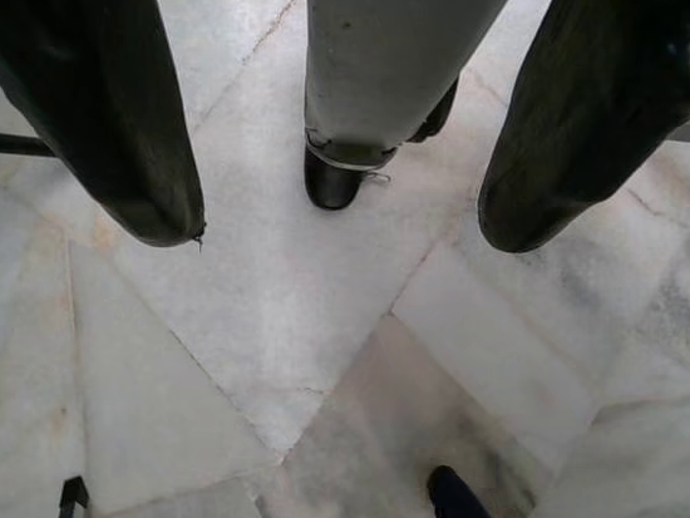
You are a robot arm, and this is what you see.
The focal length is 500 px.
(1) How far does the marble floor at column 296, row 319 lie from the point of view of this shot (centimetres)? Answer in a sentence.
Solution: Its depth is about 60.8 centimetres.
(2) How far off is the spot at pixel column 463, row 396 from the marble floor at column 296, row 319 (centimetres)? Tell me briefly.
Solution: ~23.1 centimetres
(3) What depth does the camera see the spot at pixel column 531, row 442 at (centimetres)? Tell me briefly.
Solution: Estimated at 62.4 centimetres.
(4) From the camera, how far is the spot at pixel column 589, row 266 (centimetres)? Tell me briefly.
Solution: Somewhere near 64.0 centimetres.
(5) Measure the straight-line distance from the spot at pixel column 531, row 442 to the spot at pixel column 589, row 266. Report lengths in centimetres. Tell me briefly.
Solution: About 23.5 centimetres apart.
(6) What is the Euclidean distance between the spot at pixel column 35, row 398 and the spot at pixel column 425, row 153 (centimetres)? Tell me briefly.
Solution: Looks like 56.3 centimetres.
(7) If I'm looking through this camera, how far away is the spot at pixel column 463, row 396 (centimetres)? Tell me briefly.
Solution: About 62.0 centimetres.
